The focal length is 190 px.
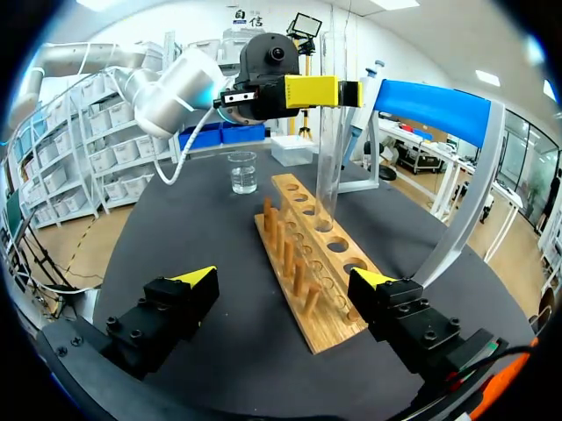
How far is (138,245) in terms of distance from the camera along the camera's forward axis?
260 mm

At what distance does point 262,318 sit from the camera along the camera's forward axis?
18.2 cm

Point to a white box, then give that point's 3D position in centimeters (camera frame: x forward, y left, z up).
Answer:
(290,149), at (53.0, -1.6, 16.3)

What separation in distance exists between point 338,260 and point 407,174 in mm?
3150

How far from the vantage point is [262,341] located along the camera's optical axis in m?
0.157

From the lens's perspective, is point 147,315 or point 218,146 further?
point 218,146

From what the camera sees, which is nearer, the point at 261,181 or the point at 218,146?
the point at 261,181

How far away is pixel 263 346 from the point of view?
152 mm

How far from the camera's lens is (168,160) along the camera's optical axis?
1.738 meters

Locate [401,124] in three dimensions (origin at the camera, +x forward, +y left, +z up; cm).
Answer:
(174.3, -139.8, 95.3)

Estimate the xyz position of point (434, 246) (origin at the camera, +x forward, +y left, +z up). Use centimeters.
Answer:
(26.1, -28.5, -8.1)

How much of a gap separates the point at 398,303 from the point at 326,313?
14.1 centimetres

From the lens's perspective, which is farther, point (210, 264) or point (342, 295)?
point (210, 264)

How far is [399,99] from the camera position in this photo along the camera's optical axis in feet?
0.727

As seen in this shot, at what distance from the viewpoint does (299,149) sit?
1.774ft

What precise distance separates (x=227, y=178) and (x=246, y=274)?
0.320 metres

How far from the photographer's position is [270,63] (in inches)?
6.62

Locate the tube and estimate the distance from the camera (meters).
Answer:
[331, 149], 0.141 meters

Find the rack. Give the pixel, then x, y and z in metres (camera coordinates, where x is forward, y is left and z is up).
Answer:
[307,250], at (0.258, -0.033, -0.065)

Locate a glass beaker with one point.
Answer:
(241,171)

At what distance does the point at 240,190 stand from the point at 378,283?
14.64 inches
